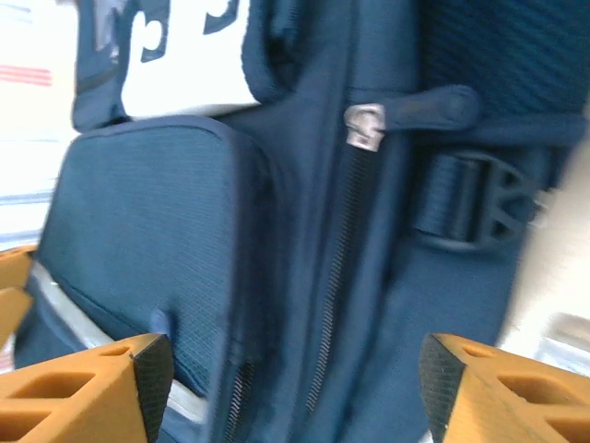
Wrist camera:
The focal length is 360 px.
Q1. depth from camera for the spot at pixel <63, 388>
A rough figure will do.
A1. Approx. 7 cm

Q2. Give me the depth of the spot at pixel <334, 98>. A rough figure will do.
A2. Approx. 12 cm

Q3. Find the real distance, not the image one, between the spot at pixel <334, 98> and the spot at pixel <467, 30>. A rough figure will do.
A3. Approx. 4 cm

Q4. The spot at pixel <182, 100> closer than the spot at pixel <467, 30>? Return a boolean.
A4. False

Q5. Pick the nearer of the spot at pixel <486, 369> and the spot at pixel <172, 41>.
A5. The spot at pixel <486, 369>

Q6. Tell me how far into the scene the spot at pixel <337, 371> sits, measured from the camera. A rough figure will do.
A6. Approx. 14 cm

Q7. Measure the spot at pixel <182, 100> to the spot at pixel <63, 388>, straight line. A rough figure will do.
A7. Approx. 12 cm

